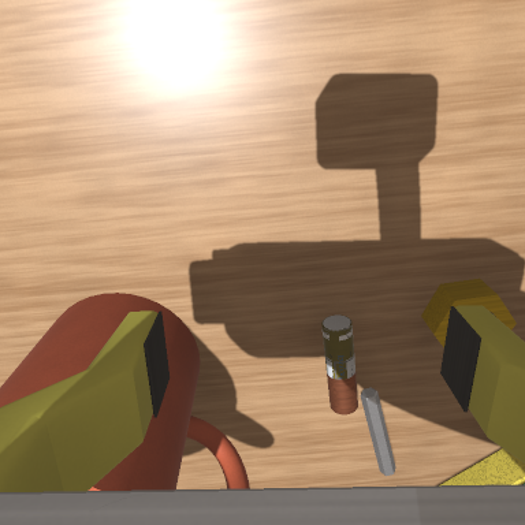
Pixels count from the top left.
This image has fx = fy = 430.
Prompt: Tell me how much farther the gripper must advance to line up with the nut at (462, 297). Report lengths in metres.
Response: 0.068 metres in the pointing direction.

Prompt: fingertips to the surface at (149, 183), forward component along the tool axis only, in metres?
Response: 0.081 metres from the fingertips.

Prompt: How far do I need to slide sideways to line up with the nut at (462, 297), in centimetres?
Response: That's 7.6 centimetres to the right.

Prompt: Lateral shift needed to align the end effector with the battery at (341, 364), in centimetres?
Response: Estimate: 2.5 centimetres to the right.

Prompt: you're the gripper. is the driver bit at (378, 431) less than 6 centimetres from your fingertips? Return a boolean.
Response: False

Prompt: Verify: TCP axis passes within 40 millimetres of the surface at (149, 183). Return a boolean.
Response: False

